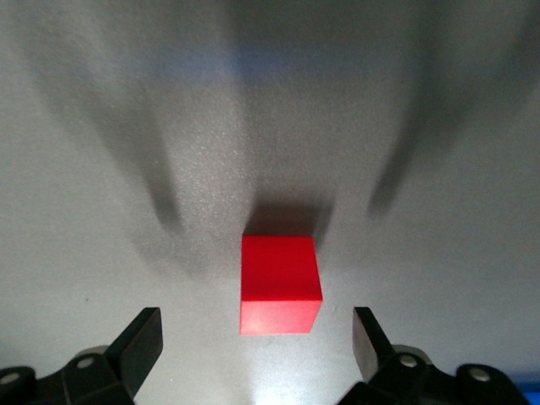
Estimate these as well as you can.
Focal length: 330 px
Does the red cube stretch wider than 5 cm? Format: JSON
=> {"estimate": false}
